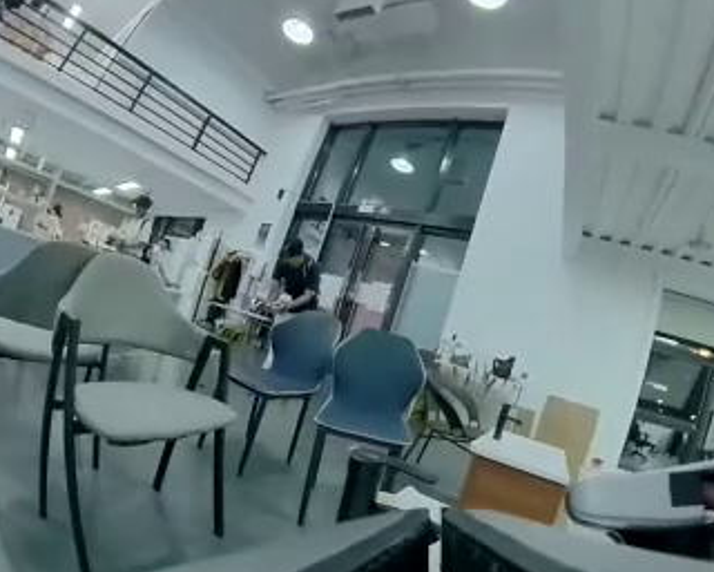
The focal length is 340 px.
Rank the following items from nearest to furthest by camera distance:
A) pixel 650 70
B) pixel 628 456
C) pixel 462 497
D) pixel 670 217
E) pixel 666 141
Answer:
pixel 462 497
pixel 650 70
pixel 666 141
pixel 670 217
pixel 628 456

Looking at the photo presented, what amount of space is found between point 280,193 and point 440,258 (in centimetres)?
319.7

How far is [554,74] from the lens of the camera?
3.634 meters

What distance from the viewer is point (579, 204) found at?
2493 millimetres

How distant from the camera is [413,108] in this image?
16.848ft

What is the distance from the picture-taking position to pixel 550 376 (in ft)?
10.382

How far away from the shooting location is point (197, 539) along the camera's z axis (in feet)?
2.882

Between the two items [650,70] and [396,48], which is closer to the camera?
[650,70]

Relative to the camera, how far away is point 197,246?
5.951 m

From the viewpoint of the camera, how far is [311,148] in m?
6.158

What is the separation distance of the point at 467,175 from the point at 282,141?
12.011ft

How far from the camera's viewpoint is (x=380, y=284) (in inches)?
195.04

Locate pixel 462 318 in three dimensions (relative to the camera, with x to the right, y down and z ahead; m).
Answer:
(1.251, 0.369, 3.860)

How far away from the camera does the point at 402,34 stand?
4.525 metres

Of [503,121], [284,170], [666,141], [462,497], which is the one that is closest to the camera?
[462,497]

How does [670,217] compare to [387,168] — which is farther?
[387,168]

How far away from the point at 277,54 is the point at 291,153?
69.11 inches

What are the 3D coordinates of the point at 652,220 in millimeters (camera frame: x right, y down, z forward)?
(2678, -744, 2405)

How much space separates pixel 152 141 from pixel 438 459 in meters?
5.711

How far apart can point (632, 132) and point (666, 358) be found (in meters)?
2.731

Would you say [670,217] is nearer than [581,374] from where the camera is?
Yes

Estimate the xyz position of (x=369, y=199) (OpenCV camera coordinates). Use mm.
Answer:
(173, -1391, 5515)

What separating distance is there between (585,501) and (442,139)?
5.688 m
